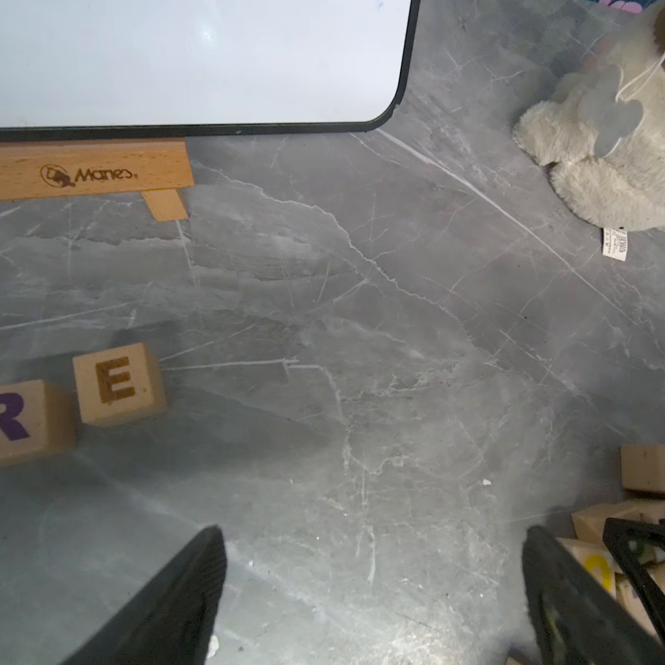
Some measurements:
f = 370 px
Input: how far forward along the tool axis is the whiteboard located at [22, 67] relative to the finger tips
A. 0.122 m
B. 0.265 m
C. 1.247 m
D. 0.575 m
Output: A
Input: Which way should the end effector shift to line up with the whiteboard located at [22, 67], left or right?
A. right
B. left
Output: B
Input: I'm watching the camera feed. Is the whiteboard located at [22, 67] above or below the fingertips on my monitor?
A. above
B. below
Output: A
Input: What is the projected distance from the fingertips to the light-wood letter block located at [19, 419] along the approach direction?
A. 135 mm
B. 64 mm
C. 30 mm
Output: B
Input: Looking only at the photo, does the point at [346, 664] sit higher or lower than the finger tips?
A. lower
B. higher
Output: A
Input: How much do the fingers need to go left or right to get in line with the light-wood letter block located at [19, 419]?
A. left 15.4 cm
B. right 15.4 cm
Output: A
